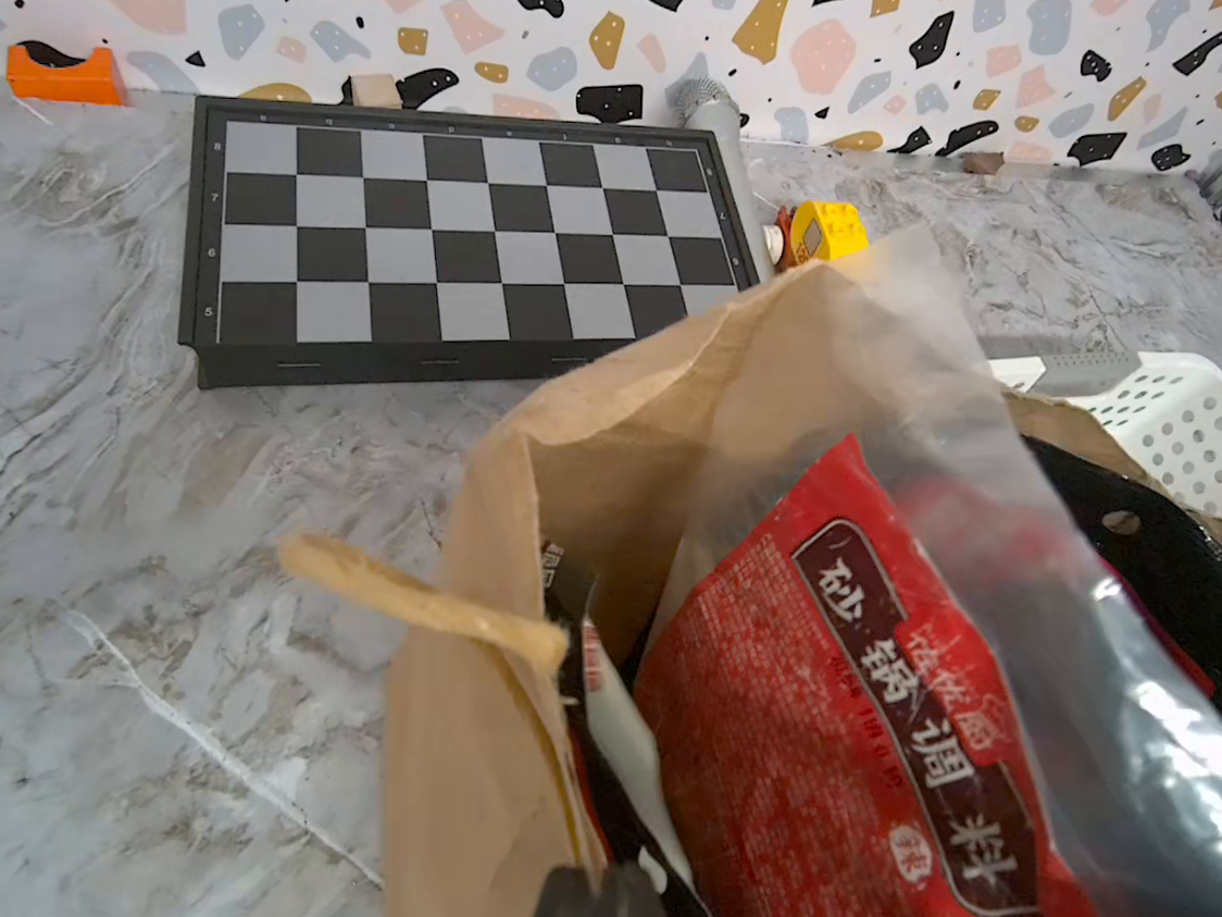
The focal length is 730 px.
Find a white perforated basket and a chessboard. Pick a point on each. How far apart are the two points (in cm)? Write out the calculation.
White perforated basket: at (1172, 412), depth ≈ 51.9 cm
Chessboard: at (403, 244), depth ≈ 44.1 cm
Difference in the image plane ≈ 53.3 cm
Depth difference = 51.9 - 44.1 = 7.8 cm
Straight-line distance = √(difference in the image plane² + depth difference²) = √(53.3² + 7.8²) = 53.9 cm
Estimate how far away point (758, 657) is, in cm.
16.3
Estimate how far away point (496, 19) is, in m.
0.524
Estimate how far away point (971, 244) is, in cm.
62.3
